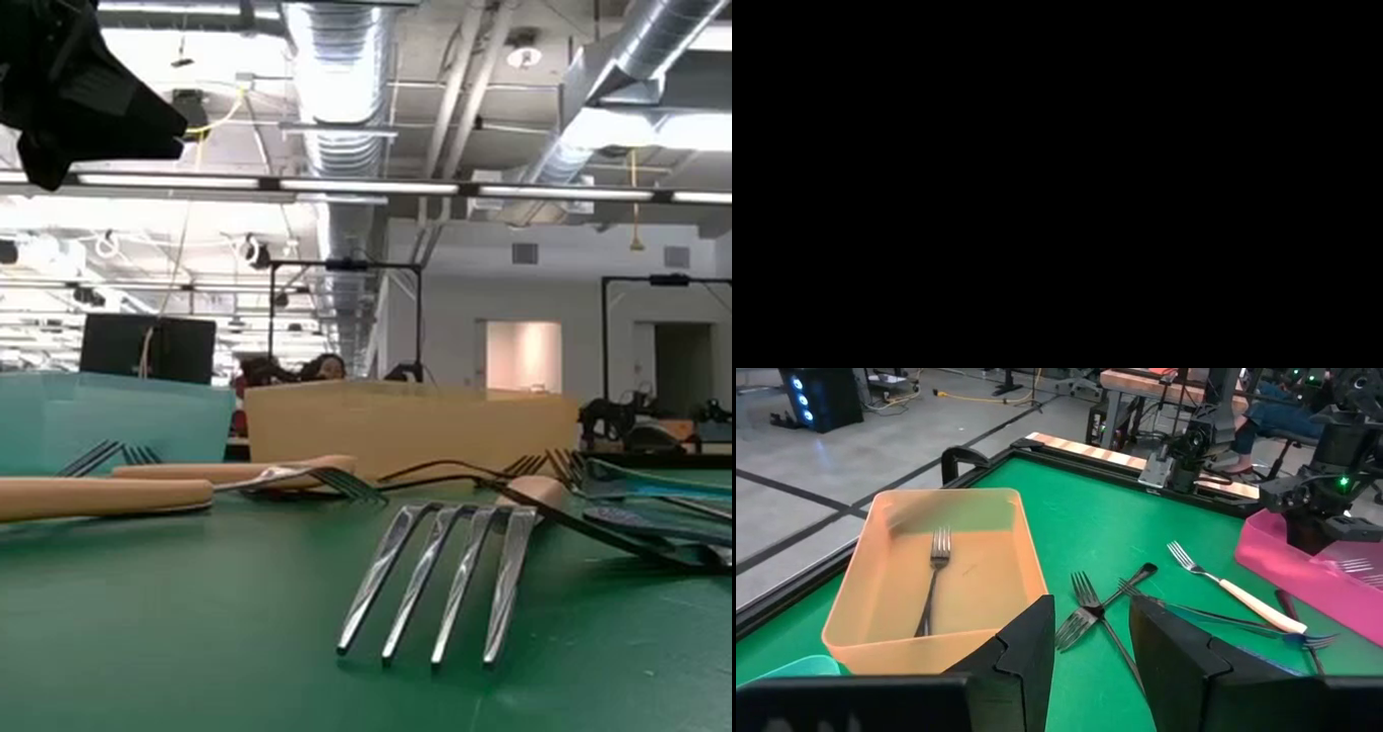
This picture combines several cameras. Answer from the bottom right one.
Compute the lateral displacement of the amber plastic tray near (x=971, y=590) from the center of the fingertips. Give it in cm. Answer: left: 12.2
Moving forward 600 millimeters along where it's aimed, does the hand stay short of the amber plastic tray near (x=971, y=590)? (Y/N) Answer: N
